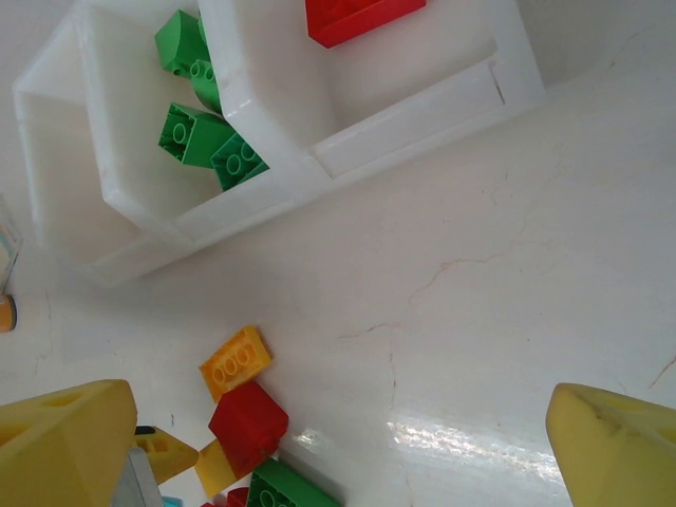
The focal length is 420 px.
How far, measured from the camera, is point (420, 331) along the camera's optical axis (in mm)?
232

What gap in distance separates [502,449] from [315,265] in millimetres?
148

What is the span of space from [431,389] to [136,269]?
0.798 ft

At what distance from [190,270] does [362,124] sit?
21.2 centimetres

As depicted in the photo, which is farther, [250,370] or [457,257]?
[250,370]

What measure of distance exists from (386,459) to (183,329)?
20.1cm

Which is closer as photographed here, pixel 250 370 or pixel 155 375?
pixel 250 370

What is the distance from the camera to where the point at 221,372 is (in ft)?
1.026

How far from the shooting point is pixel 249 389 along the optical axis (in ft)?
0.956

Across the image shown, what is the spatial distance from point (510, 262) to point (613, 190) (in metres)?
0.053

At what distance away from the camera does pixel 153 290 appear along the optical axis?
1.228 feet

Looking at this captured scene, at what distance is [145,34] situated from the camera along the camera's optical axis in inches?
11.65

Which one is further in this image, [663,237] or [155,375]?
[155,375]

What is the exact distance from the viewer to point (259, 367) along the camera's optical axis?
28.9 centimetres

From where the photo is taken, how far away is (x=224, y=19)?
0.197 m

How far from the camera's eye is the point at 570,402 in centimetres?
8.6

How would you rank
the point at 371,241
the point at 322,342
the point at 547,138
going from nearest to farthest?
the point at 547,138 → the point at 371,241 → the point at 322,342

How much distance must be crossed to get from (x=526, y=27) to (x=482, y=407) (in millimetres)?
189

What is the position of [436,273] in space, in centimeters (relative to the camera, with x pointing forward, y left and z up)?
(22.5, -5.5, -1.1)

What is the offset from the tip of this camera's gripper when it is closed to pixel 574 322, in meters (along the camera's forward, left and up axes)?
(0.096, -0.108, 0.002)

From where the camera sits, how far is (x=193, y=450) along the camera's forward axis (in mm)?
288

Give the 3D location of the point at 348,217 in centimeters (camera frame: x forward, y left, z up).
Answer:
(25.6, -0.7, 2.2)

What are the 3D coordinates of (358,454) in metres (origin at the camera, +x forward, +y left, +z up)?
(0.258, -0.014, -0.126)

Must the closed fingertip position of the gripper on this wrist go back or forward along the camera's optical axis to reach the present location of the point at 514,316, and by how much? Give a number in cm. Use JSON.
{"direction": "forward", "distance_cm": 11.0}

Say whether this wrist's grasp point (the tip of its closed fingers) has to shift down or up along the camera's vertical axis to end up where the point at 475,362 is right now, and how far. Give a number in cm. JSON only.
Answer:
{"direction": "down", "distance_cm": 2.3}

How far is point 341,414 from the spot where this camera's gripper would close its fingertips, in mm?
184

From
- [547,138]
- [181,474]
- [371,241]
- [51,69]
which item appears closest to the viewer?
[547,138]
